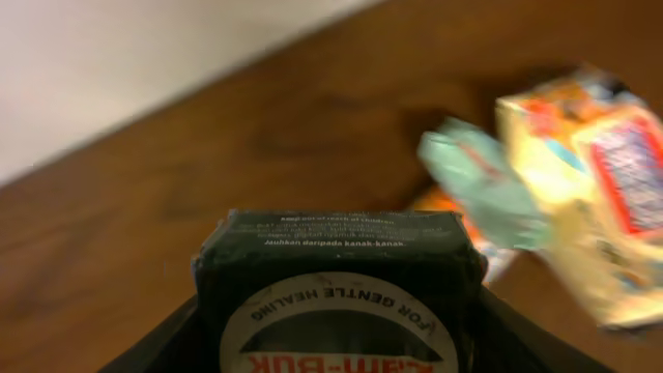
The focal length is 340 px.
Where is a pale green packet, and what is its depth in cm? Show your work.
Pixel: (461, 155)
Edges: (439, 130), (541, 246)
Size in pixels = √((541 − 439)² + (246 − 130)²) = 154 px
Physical size ≈ 11.7 cm
Distance from the camera = focal length × physical size / size in pixels = 340 × 11.7 / 154 = 25.8 cm
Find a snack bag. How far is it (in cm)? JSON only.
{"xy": [578, 127], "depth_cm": 25.5}
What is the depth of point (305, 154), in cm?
30.1
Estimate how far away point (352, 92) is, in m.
0.315
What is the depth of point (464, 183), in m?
0.252
